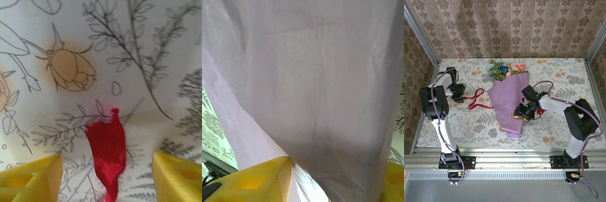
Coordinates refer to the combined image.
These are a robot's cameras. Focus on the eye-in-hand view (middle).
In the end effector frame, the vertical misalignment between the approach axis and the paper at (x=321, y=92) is 4 centimetres up.
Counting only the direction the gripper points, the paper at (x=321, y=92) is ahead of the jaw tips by 2 centimetres.
